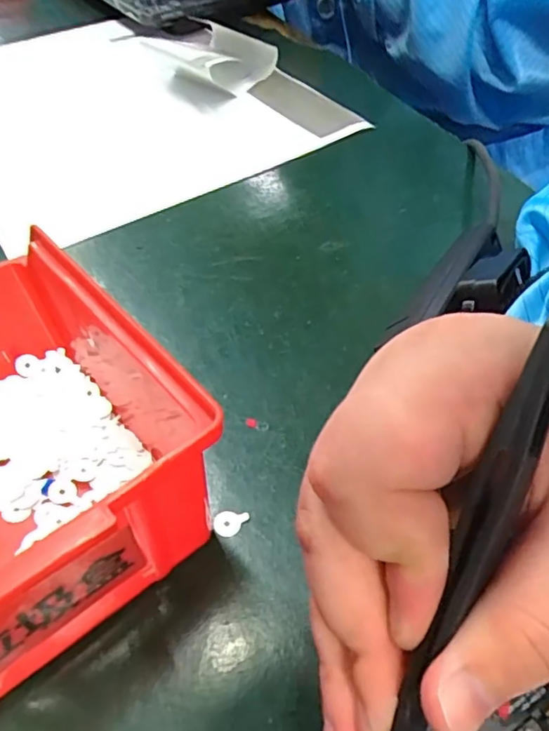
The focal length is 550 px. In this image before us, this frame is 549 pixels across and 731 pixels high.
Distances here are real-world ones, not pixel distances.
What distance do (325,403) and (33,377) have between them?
4.60 inches

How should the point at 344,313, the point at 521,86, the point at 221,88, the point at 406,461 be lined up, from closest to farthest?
the point at 406,461 → the point at 344,313 → the point at 221,88 → the point at 521,86

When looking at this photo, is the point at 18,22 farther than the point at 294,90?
Yes

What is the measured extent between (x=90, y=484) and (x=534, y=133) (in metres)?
0.563

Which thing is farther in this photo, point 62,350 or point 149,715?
point 62,350

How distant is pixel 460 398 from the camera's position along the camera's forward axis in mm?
103

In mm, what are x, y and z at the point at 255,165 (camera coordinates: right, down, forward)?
(-15, -157, 431)

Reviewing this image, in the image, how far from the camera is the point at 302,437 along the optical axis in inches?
8.28

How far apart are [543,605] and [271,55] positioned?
16.40 inches

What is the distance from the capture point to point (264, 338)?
0.798 feet

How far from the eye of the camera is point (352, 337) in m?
0.242

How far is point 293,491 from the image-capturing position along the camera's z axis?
0.642 ft

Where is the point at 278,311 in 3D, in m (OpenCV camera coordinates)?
(0.002, -0.025, 0.254)

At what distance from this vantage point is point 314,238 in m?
0.291

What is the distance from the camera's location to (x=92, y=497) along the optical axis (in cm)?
18.9

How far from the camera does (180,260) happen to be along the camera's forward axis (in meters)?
0.277

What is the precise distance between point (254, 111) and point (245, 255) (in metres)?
0.162

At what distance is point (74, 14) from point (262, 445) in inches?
20.13

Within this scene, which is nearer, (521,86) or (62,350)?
(62,350)

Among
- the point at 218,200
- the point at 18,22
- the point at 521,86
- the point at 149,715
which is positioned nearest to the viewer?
the point at 149,715

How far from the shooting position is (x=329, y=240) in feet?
0.951

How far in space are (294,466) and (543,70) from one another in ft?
1.302

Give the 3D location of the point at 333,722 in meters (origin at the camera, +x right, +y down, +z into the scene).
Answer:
(0.013, 0.078, 0.120)
